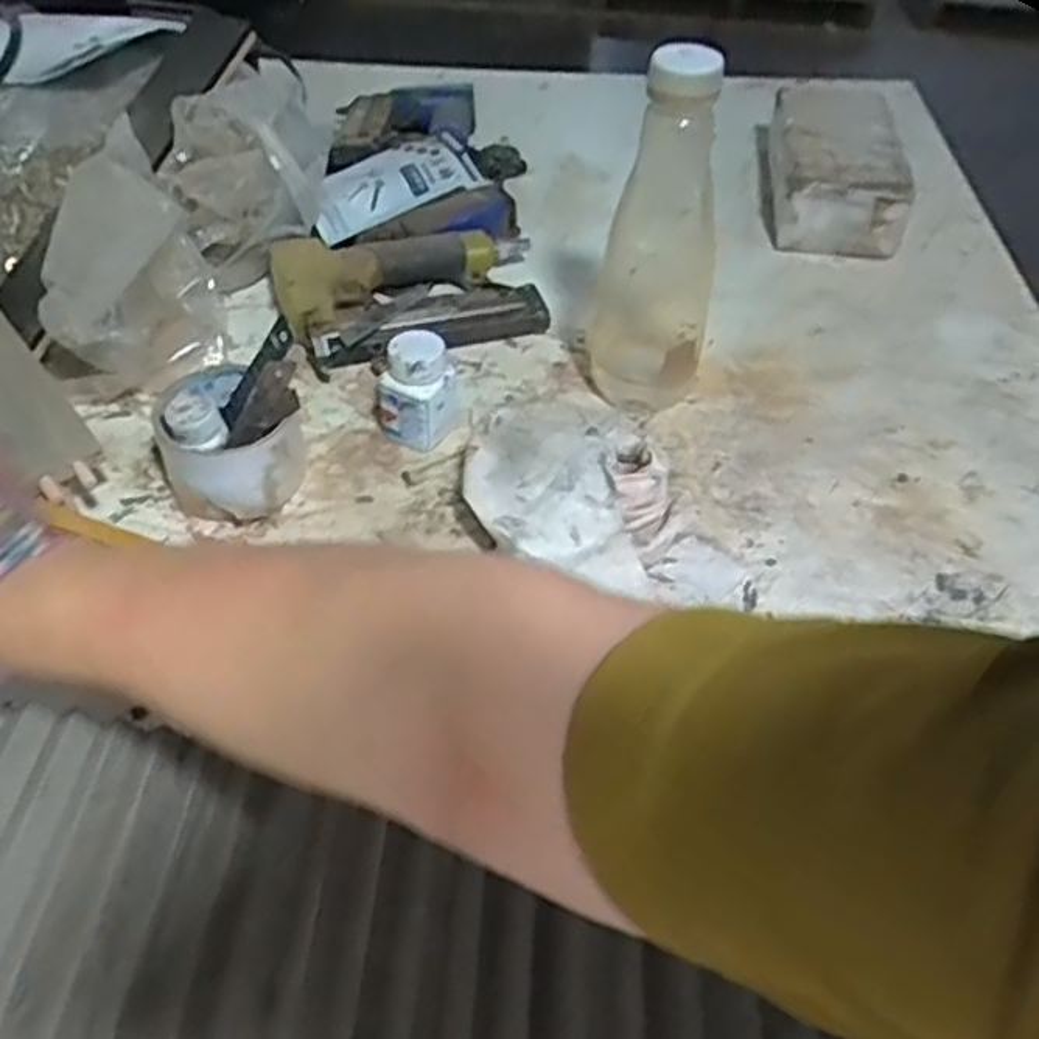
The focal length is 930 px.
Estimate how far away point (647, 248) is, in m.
0.567
